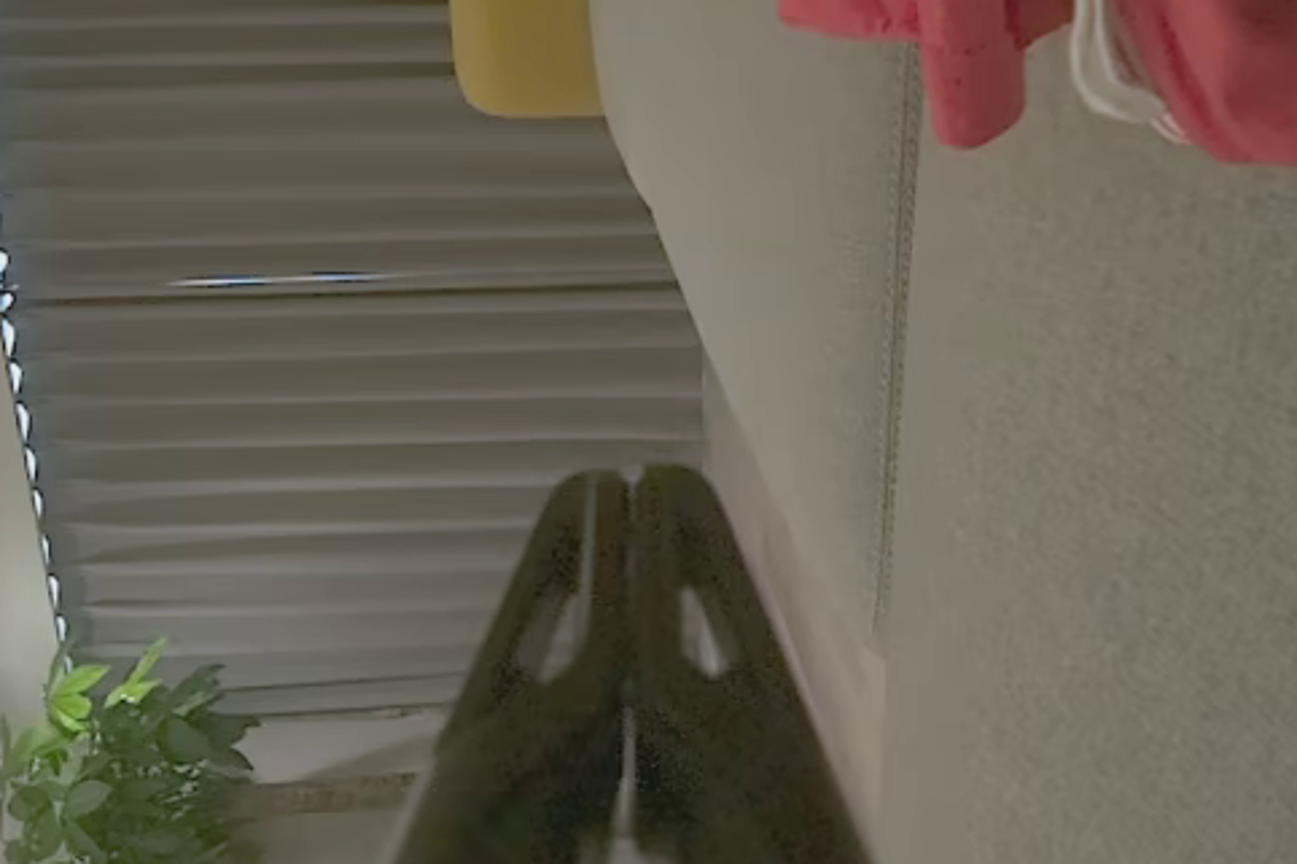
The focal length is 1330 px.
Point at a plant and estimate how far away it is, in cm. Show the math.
Location: (133, 771)
Edge pixels: (7, 819), (233, 807)
Span in the image = √((233 - 7)² + (819 - 807)²) = 226 px
Physical span ≈ 57.7 cm
Depth = focal length · physical span / span in the image = 1330 · 57.7 / 226 = 339.6 cm
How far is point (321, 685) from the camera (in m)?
4.399
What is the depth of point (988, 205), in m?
0.324
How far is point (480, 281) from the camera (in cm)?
397.2
